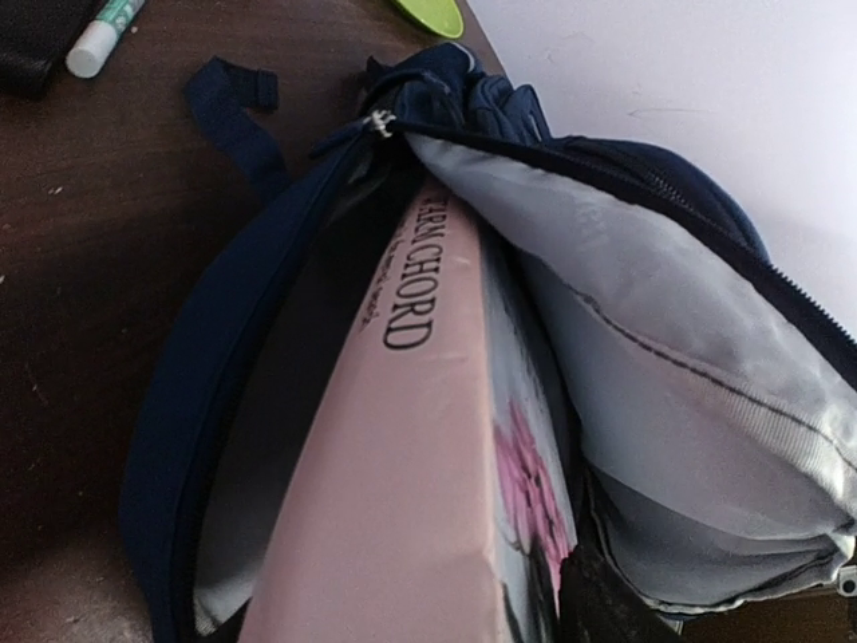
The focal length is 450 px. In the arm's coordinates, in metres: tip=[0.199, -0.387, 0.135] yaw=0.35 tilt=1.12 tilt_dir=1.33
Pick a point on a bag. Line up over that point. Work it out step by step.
Bag: pixel (710, 378)
Spot straight below the gripper: (226, 533)
Gap right in the picture ≈ 0.023 m
Gap up in the picture ≈ 0.039 m
Picture right, in the arm's axes = (cos(yaw), sin(yaw)) = (cos(0.35), sin(0.35)) = (0.939, 0.343)
Picture up, in the arm's axes = (-sin(yaw), cos(yaw)) = (-0.343, 0.939)
Move = gap right · picture right + gap up · picture up = 0.023 · (0.939, 0.343) + 0.039 · (-0.343, 0.939) = (0.008, 0.045) m
Target = tip + move = (0.199, -0.387) + (0.008, 0.045) = (0.207, -0.342) m
Length of the move = √(0.008² + 0.045²) = 0.046 m
Lined up already (within 0.02 m)? 0.046 ≥ 0.02, so no
